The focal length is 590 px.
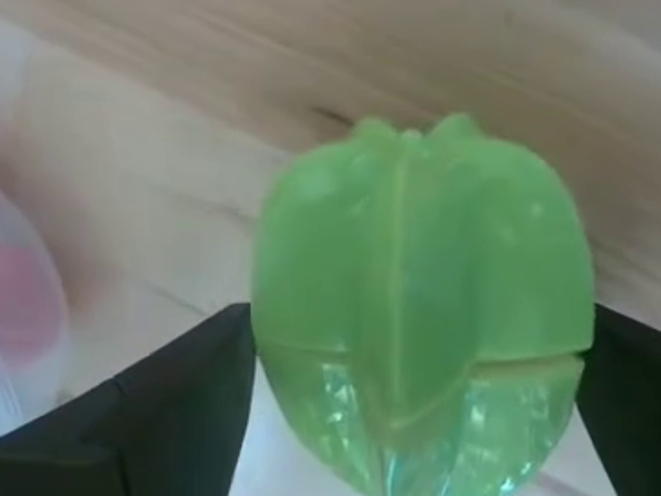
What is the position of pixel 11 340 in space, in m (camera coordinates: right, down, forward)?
(-0.070, 0.020, 0.134)

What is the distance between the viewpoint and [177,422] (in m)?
0.072

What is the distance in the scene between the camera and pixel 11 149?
0.127 metres

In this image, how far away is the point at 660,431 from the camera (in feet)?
0.250

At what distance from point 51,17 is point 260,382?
0.284 ft

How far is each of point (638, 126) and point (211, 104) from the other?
0.076 meters

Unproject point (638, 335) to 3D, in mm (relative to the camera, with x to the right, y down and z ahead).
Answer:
(45, 13, 86)

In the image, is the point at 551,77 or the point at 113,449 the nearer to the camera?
the point at 113,449

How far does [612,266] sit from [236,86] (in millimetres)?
77

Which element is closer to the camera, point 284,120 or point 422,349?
point 422,349

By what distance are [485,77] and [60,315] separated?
0.108 meters

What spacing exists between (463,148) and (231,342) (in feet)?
0.148

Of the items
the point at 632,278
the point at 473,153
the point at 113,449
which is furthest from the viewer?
the point at 632,278

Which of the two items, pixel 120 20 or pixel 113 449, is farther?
pixel 120 20

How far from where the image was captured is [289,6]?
0.100 metres

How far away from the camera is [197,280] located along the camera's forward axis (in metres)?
0.130

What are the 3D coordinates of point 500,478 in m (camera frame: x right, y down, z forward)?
(0.026, 0.036, 0.092)

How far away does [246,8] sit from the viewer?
10.2cm

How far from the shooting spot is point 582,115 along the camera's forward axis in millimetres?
96

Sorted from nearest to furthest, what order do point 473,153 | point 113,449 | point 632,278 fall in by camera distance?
point 113,449 < point 473,153 < point 632,278

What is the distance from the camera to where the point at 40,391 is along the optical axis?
14.4 centimetres

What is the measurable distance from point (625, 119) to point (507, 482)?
62mm

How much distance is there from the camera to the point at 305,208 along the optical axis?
88 mm
